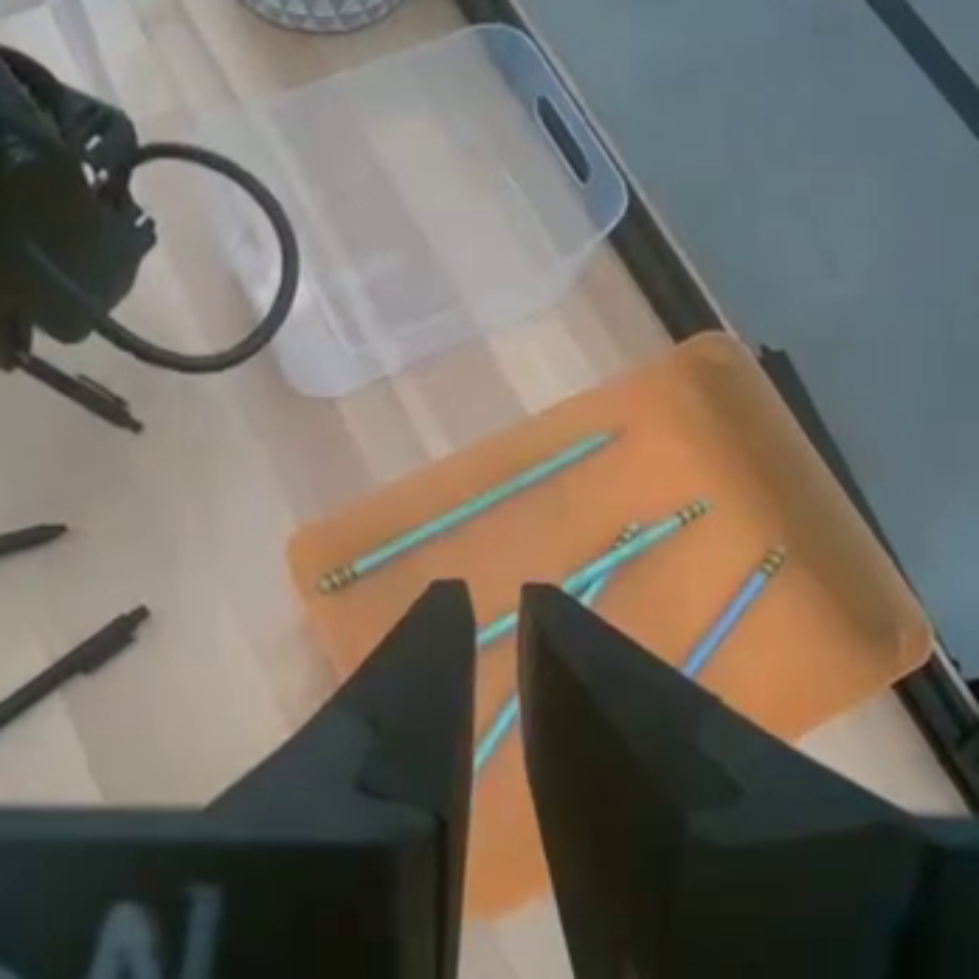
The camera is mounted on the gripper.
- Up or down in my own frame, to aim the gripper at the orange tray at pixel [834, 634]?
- down
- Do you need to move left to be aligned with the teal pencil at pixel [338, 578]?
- yes
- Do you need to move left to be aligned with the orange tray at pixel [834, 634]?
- no
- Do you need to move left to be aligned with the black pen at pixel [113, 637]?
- yes
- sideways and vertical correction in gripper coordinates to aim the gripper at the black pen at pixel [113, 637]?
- 15.4cm left / 17.1cm down
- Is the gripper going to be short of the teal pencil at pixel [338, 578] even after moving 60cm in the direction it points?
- no
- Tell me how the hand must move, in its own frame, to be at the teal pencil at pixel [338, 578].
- 4.3cm left / 15.0cm down / 32.6cm forward
